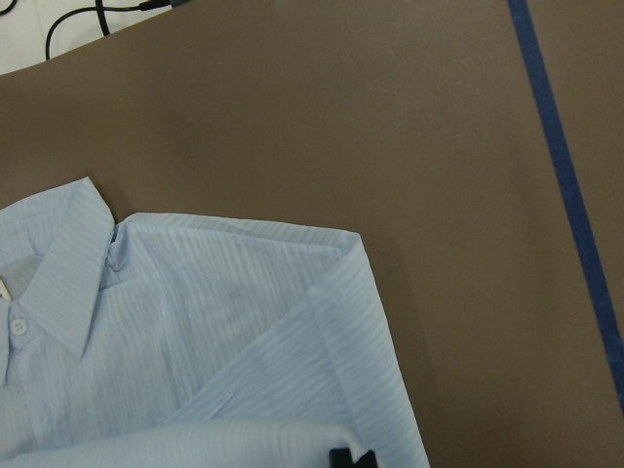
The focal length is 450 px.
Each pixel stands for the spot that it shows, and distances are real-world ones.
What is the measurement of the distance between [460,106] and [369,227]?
0.090 metres

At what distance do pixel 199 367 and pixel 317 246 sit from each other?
11.3 centimetres

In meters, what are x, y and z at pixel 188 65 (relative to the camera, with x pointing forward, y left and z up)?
(0.304, 0.084, 0.113)

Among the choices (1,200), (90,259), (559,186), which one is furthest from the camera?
(1,200)

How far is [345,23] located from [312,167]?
9.2 cm

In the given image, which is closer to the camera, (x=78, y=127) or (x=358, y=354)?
(x=358, y=354)

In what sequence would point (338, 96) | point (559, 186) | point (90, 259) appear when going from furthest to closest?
point (90, 259) > point (338, 96) > point (559, 186)

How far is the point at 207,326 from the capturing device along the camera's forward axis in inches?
11.73

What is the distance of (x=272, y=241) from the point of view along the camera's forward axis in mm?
289

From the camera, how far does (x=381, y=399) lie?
0.260 meters

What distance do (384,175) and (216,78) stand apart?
129mm

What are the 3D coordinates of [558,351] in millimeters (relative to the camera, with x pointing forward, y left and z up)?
(255, -139, -67)

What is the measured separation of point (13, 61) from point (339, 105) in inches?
14.83

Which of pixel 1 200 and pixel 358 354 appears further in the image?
pixel 1 200

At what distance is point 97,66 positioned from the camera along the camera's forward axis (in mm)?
318

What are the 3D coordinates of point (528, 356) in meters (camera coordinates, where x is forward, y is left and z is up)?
(0.258, -0.123, -0.071)

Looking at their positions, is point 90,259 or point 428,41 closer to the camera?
point 428,41

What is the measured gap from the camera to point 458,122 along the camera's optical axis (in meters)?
0.267

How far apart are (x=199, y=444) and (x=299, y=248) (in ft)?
0.421

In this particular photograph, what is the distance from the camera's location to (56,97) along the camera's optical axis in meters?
0.325

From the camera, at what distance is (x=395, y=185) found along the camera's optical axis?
0.275 meters

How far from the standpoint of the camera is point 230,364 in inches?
11.56

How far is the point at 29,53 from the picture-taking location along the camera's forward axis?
451 millimetres
